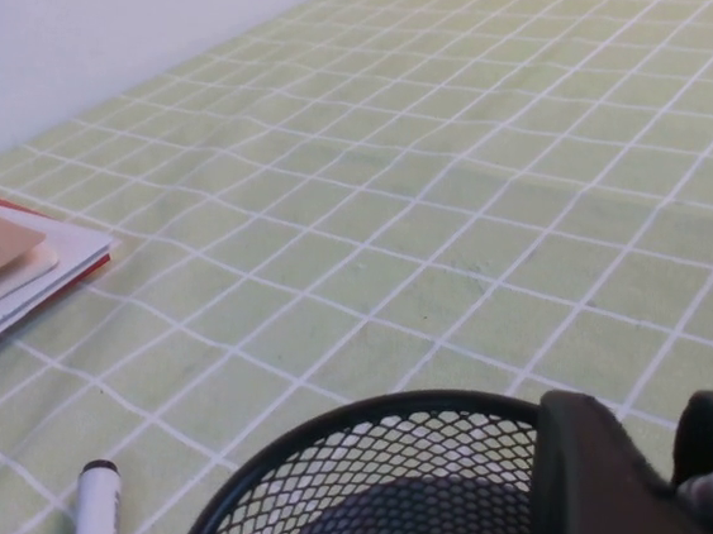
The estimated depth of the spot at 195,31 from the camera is 71.6 centimetres.
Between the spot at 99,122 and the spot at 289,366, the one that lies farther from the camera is the spot at 99,122.
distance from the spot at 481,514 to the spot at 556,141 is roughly 32.5 centimetres
